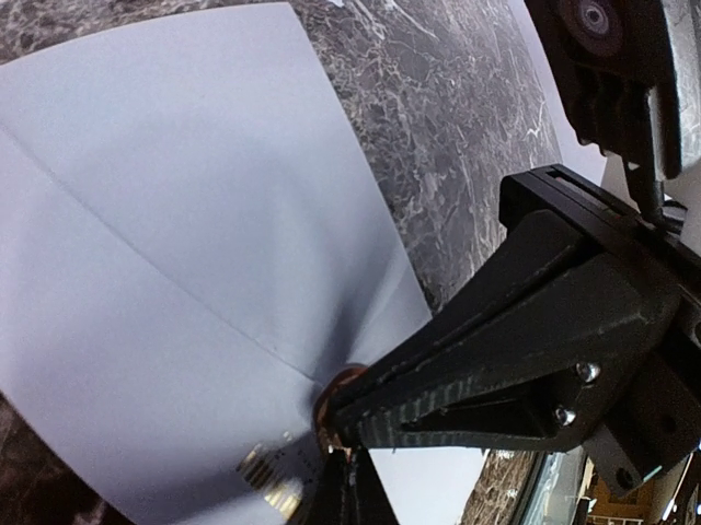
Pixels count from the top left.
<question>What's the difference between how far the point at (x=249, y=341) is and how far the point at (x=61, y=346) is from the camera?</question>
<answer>1 in</answer>
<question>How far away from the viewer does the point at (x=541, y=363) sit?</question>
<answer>3 in</answer>
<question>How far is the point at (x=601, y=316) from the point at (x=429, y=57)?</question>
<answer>6 in</answer>
